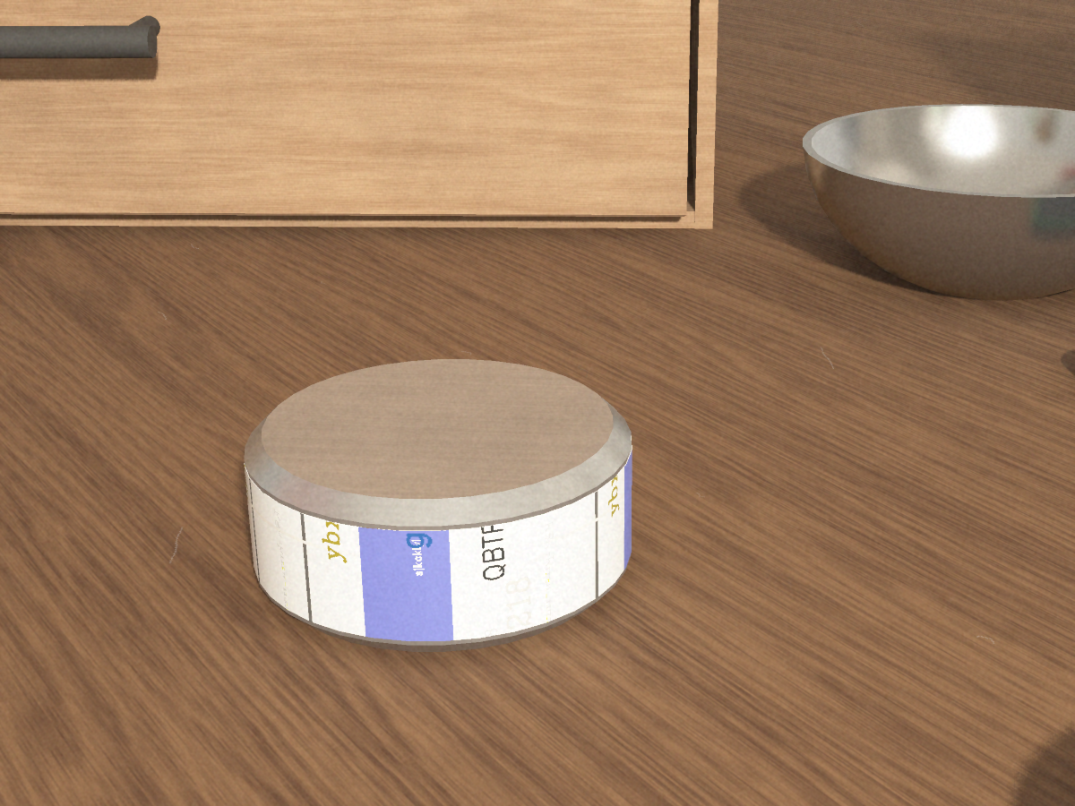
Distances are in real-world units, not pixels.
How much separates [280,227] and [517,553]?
32.7 centimetres

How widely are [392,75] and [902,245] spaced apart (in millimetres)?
195

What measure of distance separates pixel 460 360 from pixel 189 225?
0.268 m

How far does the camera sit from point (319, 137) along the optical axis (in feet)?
1.961

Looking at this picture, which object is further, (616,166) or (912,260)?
(616,166)

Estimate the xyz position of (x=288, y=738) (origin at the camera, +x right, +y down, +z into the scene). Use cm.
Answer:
(-4.7, 6.3, 30.8)

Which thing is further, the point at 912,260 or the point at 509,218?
the point at 509,218

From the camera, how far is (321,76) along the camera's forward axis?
23.18 inches

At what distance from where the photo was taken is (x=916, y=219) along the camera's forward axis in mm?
499

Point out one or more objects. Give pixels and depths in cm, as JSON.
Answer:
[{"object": "can", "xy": [440, 503], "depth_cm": 32.2}]

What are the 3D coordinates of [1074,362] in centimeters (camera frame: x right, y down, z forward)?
(15.8, -1.2, 48.0)

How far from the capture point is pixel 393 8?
1.895 feet

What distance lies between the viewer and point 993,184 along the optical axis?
594 millimetres

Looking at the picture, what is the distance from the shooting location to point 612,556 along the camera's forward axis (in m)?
0.348

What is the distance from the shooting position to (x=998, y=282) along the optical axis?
510 millimetres

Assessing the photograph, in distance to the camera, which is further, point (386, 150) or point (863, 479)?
point (386, 150)

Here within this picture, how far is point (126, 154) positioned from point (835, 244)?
0.263 metres

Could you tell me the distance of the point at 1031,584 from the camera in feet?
1.175
